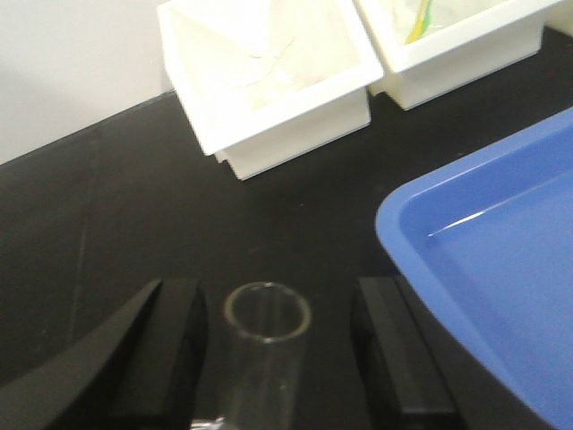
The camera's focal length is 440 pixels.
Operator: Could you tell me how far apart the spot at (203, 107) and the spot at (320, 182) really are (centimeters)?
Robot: It comes to 10.9 cm.
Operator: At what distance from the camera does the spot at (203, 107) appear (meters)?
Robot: It's 0.343 m away.
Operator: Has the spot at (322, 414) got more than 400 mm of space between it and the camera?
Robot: no
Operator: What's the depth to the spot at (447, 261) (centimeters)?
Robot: The camera is 26.0 cm from the spot at (447, 261).
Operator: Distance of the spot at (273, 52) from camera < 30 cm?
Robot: no
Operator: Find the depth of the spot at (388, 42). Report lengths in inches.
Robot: It's roughly 13.0 in from the lens.
